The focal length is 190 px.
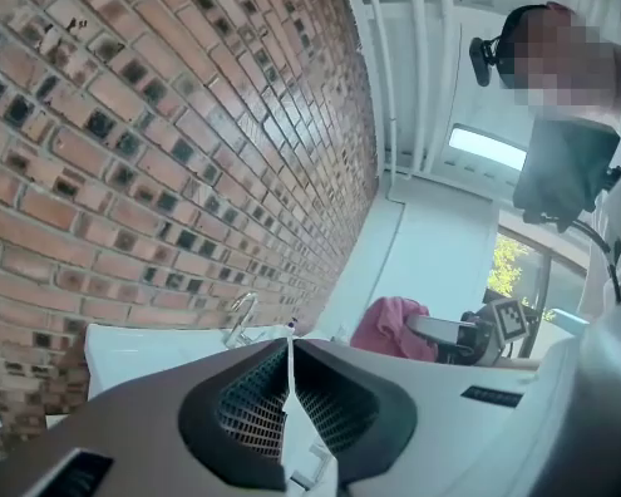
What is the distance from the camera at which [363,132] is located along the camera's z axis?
3.870 feet

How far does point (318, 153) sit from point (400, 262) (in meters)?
1.487

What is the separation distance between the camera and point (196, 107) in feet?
1.047

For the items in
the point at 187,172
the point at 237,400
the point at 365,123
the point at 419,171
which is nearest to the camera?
the point at 237,400

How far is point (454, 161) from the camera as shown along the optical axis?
1.770m

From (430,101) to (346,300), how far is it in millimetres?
1969

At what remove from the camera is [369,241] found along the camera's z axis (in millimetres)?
2012

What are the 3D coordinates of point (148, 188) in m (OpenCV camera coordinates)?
(-0.344, -0.128, 0.310)

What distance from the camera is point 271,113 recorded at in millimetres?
507

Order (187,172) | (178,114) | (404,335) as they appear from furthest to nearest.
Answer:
(187,172) > (178,114) > (404,335)

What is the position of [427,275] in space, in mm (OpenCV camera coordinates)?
(1164, 271, 1741)

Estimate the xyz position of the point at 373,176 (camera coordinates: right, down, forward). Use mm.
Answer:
(629, -710, 1768)

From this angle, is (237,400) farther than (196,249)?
No

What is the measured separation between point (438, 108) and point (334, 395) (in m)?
1.894

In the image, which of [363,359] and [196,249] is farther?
[196,249]

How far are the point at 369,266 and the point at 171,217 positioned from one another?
1.839 meters

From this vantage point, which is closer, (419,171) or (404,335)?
(404,335)

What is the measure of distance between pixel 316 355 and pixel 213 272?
1.876 ft

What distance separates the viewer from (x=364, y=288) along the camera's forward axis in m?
1.885

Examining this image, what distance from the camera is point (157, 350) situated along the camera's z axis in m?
0.394

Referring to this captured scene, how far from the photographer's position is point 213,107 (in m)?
0.354

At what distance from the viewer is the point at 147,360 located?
1.136ft

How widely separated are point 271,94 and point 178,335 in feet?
2.695
